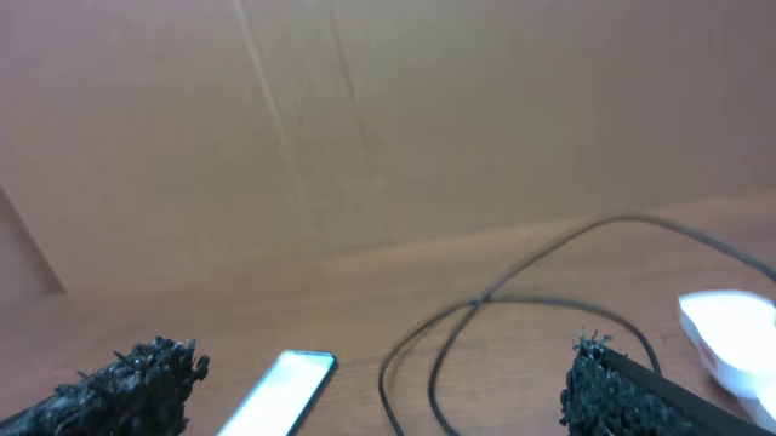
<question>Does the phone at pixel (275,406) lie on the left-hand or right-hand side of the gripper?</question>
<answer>Left, that's it.</answer>
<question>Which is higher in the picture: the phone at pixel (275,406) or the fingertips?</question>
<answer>The fingertips are higher in the picture.</answer>
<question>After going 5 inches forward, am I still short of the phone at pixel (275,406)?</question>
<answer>Yes.</answer>
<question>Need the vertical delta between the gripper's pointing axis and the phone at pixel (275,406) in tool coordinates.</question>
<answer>Just 10.2 inches down.</answer>
